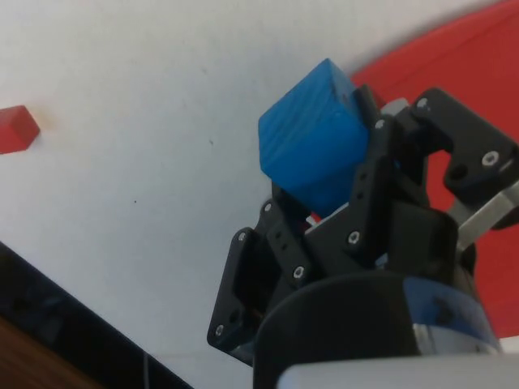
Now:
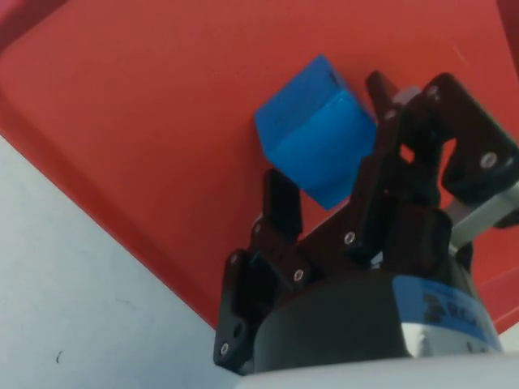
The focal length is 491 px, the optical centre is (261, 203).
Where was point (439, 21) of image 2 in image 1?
out of view
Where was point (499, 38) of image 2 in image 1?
out of view
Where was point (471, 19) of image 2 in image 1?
out of view
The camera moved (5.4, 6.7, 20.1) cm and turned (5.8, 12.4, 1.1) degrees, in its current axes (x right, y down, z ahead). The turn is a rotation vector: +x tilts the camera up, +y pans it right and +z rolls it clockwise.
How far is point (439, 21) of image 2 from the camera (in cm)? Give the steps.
Match in image 1: out of view, so can't triangulate
Depth ~ 25.6 cm
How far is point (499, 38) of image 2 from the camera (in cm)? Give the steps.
Match in image 1: out of view, so can't triangulate
Depth ~ 26.5 cm
